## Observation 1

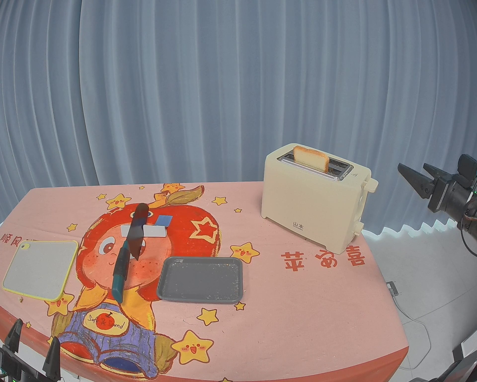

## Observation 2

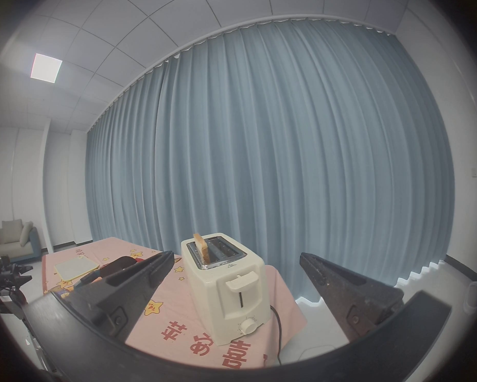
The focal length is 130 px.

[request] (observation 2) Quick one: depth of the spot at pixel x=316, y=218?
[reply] Around 837 millimetres.
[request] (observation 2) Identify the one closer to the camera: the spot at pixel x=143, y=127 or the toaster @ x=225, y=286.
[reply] The toaster @ x=225, y=286.
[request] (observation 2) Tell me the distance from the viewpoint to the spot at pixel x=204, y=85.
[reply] Around 1007 millimetres.
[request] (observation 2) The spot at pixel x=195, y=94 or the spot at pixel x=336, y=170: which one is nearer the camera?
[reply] The spot at pixel x=336, y=170.
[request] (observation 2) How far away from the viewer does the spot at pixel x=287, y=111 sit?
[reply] Around 845 millimetres.
